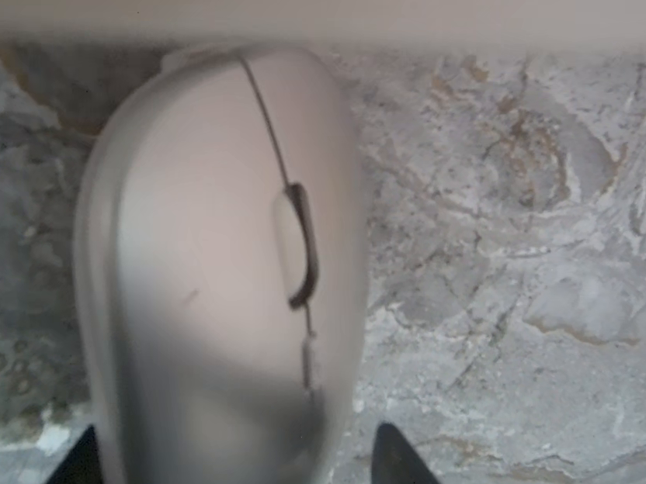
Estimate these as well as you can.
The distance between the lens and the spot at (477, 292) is 0.149 m.
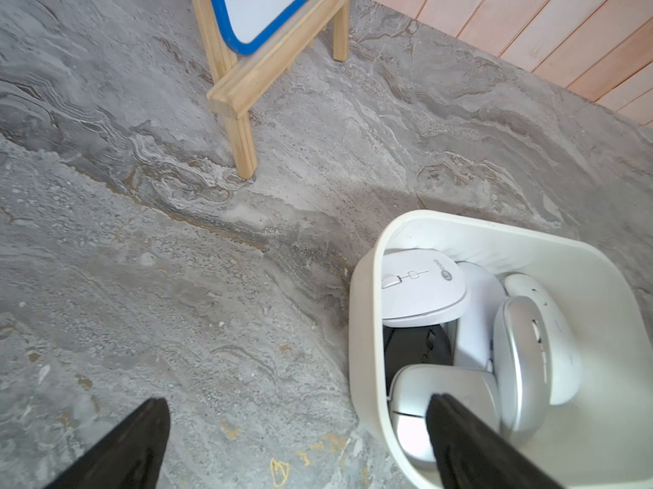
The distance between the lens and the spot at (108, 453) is 0.062 m.
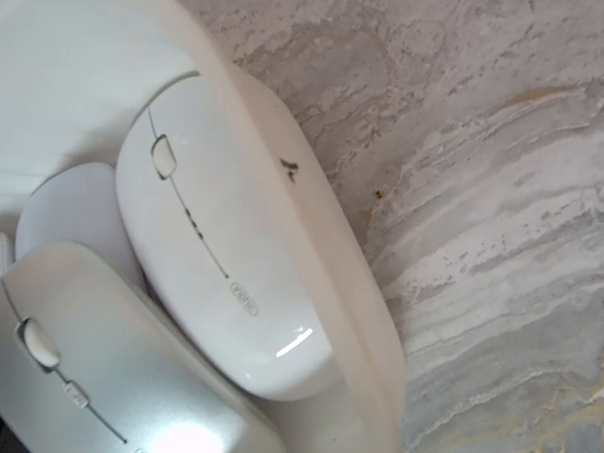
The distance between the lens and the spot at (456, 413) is 0.145 m.
